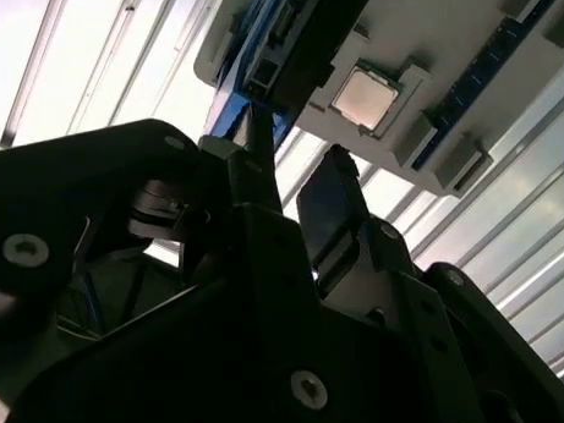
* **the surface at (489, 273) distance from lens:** 420 mm
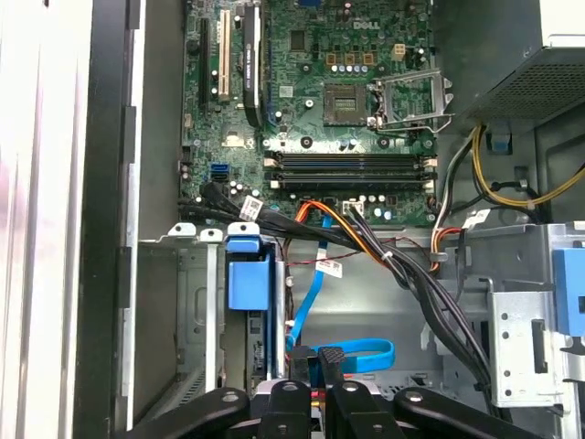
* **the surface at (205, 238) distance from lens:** 200 mm
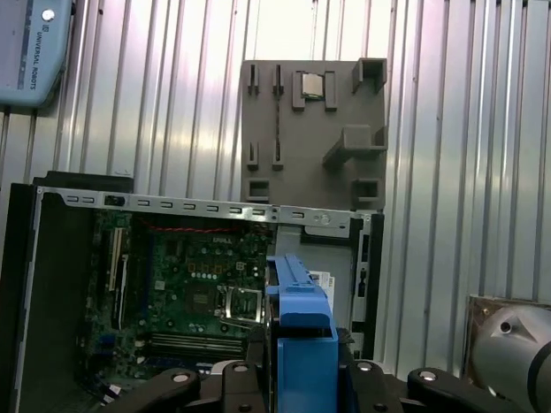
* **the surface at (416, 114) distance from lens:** 522 mm
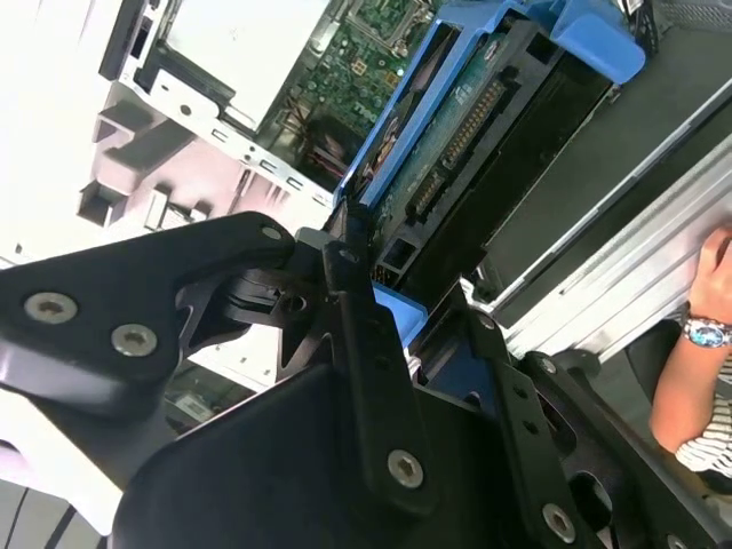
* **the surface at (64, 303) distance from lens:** 69 mm
